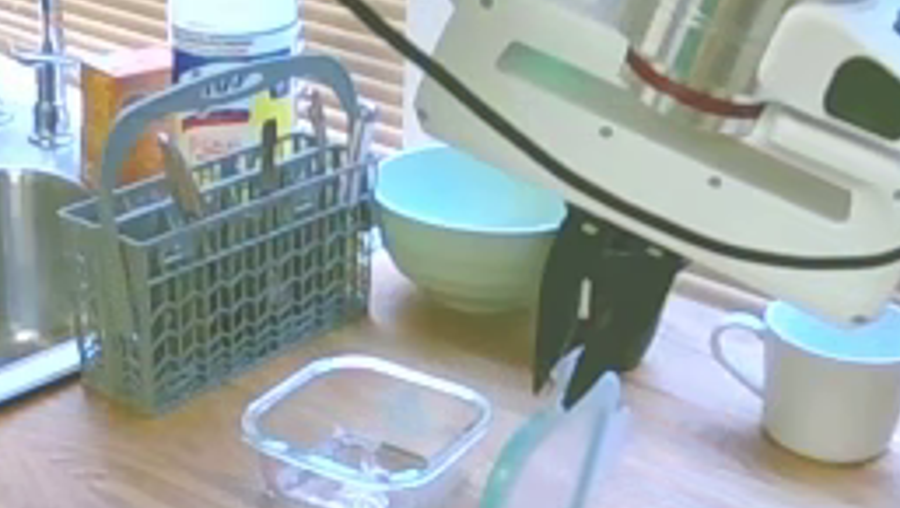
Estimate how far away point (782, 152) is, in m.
0.49
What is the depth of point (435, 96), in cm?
53.5
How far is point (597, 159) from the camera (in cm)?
51.7
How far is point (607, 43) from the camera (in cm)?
49.2
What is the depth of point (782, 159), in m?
0.49
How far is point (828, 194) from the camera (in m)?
0.49
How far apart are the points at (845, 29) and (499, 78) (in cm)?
13.1
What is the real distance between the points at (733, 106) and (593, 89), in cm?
5.6
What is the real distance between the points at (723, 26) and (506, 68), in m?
0.10
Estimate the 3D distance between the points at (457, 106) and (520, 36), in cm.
3.8
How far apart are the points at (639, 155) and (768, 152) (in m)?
0.05
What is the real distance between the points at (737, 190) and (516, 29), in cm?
10.1
